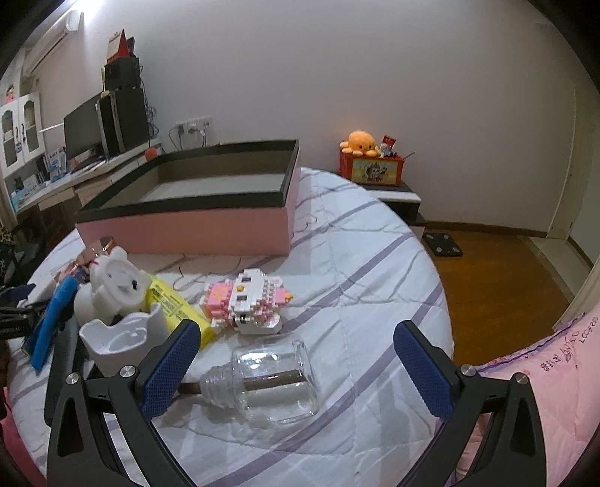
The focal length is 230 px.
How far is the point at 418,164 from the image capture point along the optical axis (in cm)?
125.2

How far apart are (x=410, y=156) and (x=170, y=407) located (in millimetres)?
1552

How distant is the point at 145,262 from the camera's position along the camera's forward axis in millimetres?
202

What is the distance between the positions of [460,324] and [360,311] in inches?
42.51

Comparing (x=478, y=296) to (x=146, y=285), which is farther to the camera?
(x=478, y=296)

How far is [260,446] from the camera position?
82mm

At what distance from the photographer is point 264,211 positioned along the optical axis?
178 millimetres

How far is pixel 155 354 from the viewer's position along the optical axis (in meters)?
0.075

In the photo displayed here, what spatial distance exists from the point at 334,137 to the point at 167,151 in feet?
3.371

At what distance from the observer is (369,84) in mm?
970

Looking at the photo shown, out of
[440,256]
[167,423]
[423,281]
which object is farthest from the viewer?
[440,256]

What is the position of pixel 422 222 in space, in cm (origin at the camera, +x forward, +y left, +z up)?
(107.2, -66.5, 18.1)

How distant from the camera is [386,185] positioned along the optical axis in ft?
3.732

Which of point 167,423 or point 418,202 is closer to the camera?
point 167,423

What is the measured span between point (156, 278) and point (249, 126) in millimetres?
1240

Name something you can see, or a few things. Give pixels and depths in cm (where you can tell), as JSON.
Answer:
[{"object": "clear glass bottle", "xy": [270, 382]}, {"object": "yellow box", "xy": [180, 307], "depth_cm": 14.3}, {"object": "pink storage box", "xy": [195, 229], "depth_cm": 19.0}]

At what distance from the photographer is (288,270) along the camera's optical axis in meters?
0.186

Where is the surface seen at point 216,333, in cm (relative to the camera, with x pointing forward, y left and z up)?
(13.8, 5.1, -4.9)
